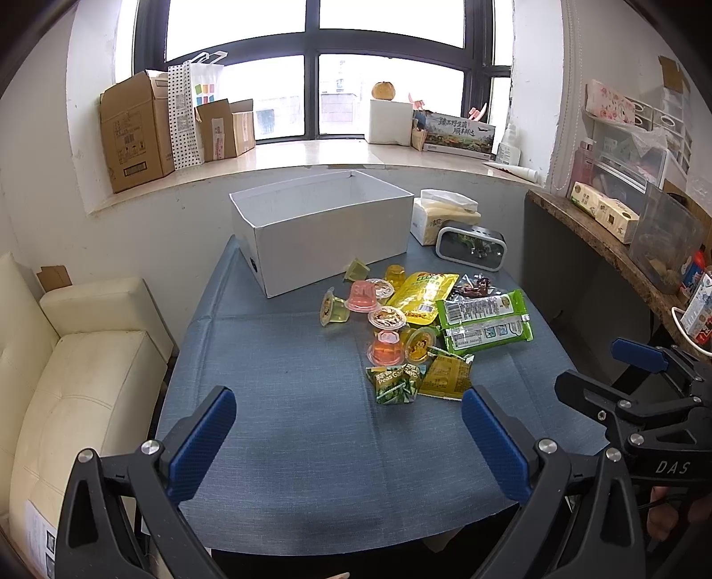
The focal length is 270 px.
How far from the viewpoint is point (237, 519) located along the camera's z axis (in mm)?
180

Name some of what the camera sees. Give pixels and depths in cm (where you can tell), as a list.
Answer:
- open white box (329, 234): 40.3 cm
- wooden shelf (623, 250)
- small green pea packet (394, 384): 27.3 cm
- blue tablecloth (289, 401): 28.3 cm
- dark clock speaker (471, 247): 47.2 cm
- large green packet (484, 320): 33.5 cm

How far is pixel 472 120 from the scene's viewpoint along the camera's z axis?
764 mm

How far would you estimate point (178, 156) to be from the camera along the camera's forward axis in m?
0.685

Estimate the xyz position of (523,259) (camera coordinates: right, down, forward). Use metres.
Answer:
(0.620, -0.175, 0.833)

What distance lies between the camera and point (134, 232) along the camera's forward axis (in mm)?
589

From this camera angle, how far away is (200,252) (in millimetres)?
678

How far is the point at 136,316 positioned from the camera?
66.7cm

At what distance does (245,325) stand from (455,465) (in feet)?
1.043

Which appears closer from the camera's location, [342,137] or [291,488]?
[291,488]

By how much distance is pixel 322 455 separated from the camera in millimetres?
239

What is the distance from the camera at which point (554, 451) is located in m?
0.060

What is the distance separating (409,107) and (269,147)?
1.765 ft

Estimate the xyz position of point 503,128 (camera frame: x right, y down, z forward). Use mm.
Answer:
(593, -700, 772)

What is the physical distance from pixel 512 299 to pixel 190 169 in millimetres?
936

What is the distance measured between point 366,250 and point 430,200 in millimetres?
176

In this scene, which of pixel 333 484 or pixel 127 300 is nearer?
pixel 333 484

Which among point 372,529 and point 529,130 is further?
point 529,130
